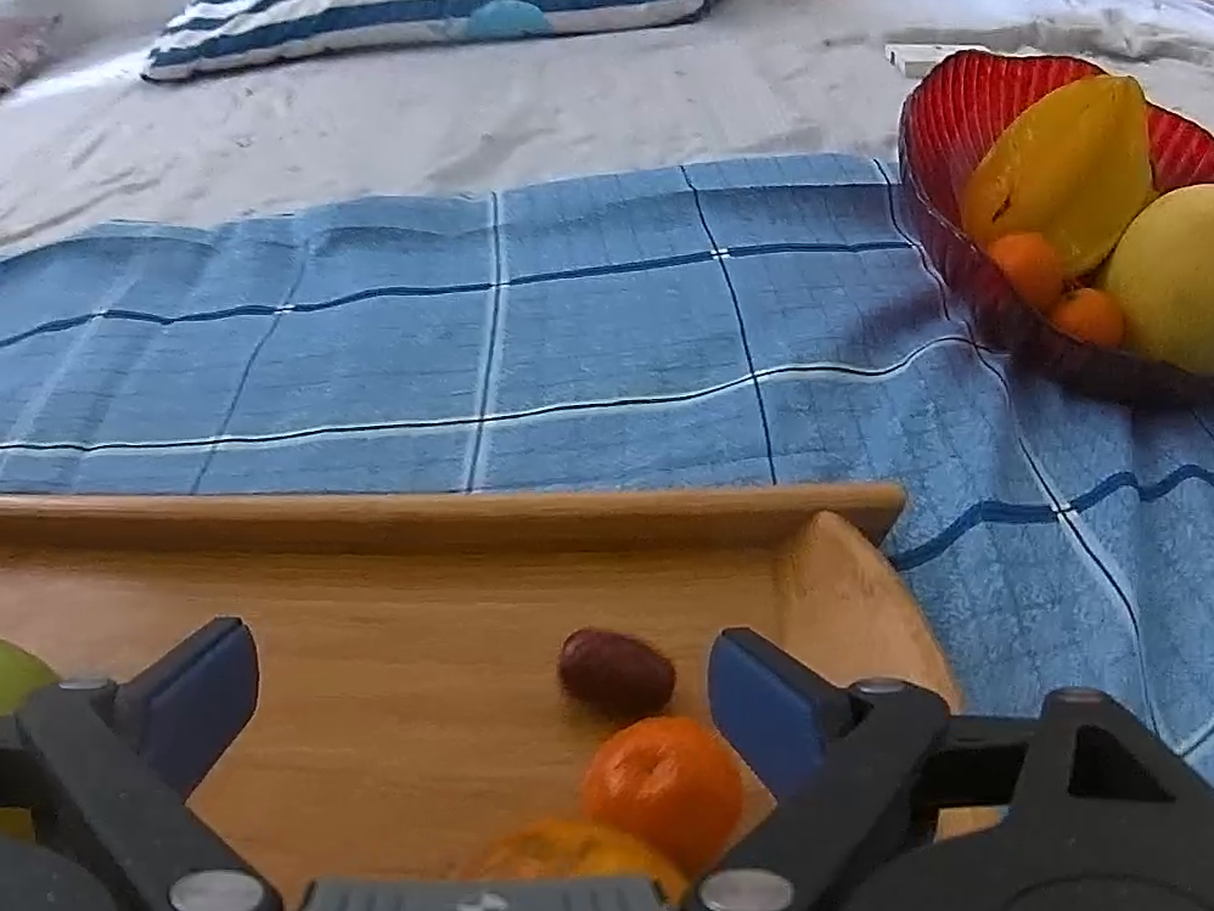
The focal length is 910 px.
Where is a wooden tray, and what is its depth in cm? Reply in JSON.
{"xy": [411, 730], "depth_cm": 23.0}
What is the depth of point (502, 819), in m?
0.20
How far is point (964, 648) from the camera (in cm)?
21.9
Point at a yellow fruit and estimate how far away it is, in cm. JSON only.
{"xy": [1067, 175], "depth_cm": 32.2}
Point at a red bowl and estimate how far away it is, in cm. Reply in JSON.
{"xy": [966, 97], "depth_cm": 37.8}
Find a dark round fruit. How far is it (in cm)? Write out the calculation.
Pixel: (607, 669)
Opposite edges: (562, 648), (669, 698)
Size in pixels = sqrt((669 - 562)^2 + (698 - 648)^2) = 118 px
Real size ≈ 3.0 cm
Distance = focal length * real size / size in pixels = 910 * 3.0 / 118 = 23.1 cm
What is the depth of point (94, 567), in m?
0.29
